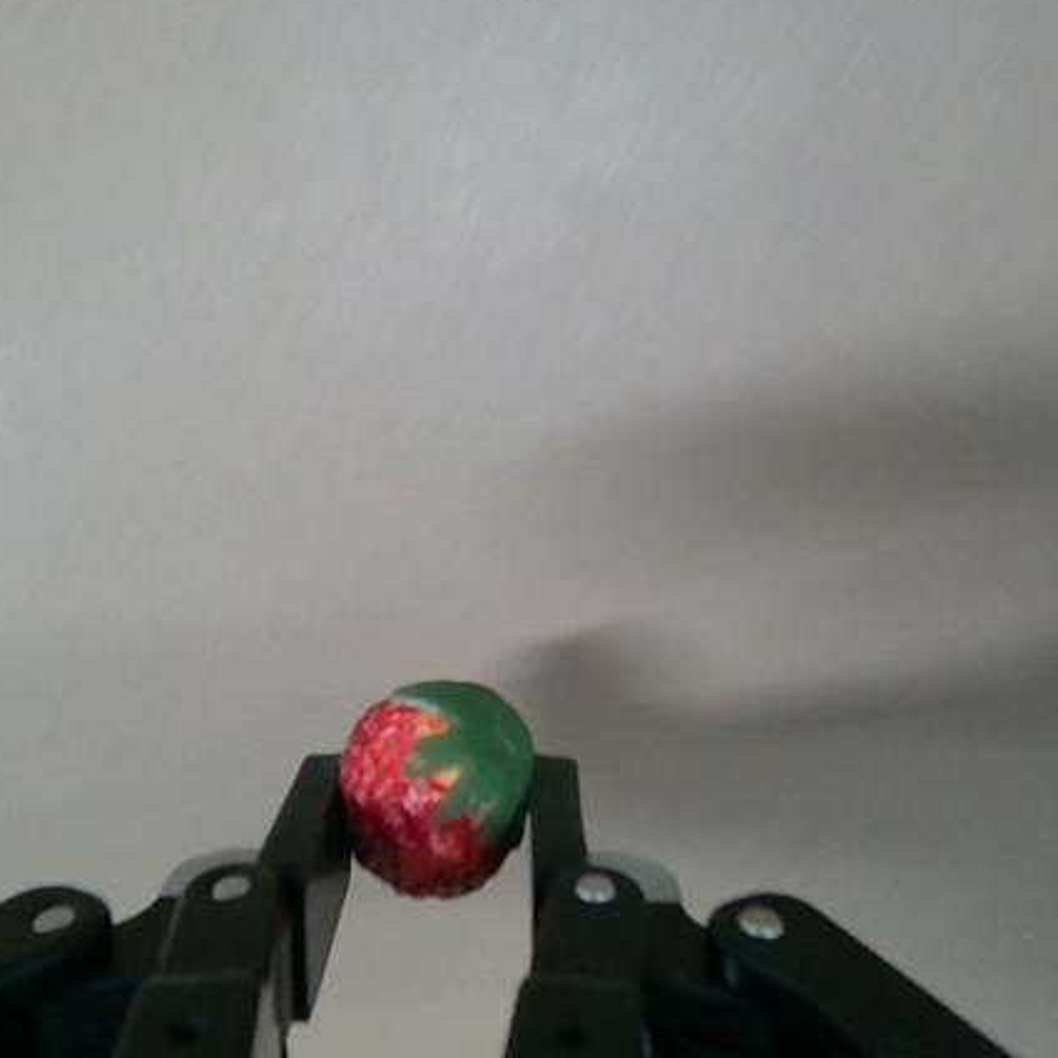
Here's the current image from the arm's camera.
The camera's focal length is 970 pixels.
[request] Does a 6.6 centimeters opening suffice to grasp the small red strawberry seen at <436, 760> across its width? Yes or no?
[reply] Yes
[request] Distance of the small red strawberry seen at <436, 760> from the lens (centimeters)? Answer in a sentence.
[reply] Measured from the camera, the small red strawberry seen at <436, 760> is 14.3 centimeters away.
